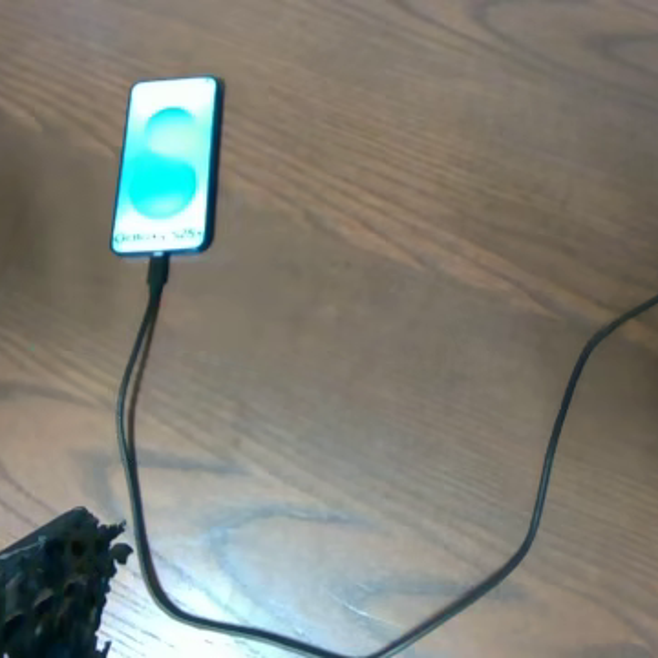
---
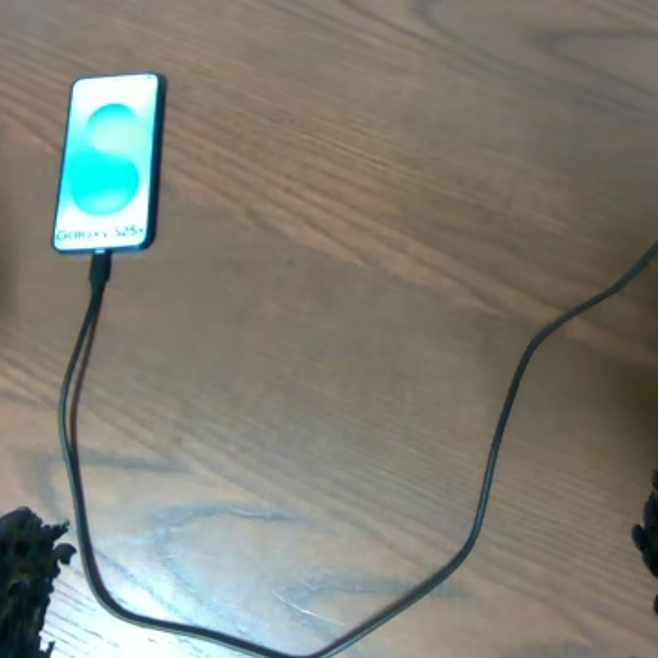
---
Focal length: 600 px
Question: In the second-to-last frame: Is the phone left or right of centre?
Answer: left

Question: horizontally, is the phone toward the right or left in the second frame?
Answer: left

